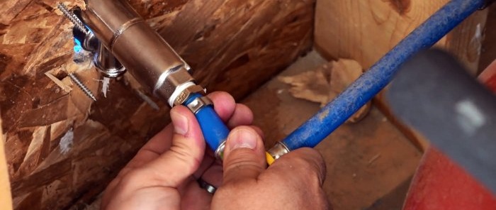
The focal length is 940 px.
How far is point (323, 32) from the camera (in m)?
1.056
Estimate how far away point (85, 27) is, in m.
0.760
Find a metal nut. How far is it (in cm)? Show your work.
Pixel: (188, 94)
Edges: (173, 102), (202, 87)
Apparent size = √((202 − 173)² + (102 − 87)²) = 33 px
Real size ≈ 2.5 cm
Depth = focal length × real size ÷ apparent size = 940 × 2.5 ÷ 33 = 71.2 cm
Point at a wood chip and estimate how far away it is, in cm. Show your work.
Pixel: (327, 84)
Edges: (279, 79), (370, 102)
Apparent size = √((370 − 279)² + (102 − 79)²) = 94 px
Real size ≈ 10.5 cm
Depth = focal length × real size ÷ apparent size = 940 × 10.5 ÷ 94 = 105.0 cm
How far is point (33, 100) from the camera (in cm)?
79.5
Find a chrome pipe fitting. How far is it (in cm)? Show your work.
Pixel: (108, 63)
Edges: (96, 51), (119, 76)
Apparent size = √((119 − 96)² + (76 − 51)²) = 34 px
Real size ≈ 2.9 cm
Depth = focal length × real size ÷ apparent size = 940 × 2.9 ÷ 34 = 80.2 cm
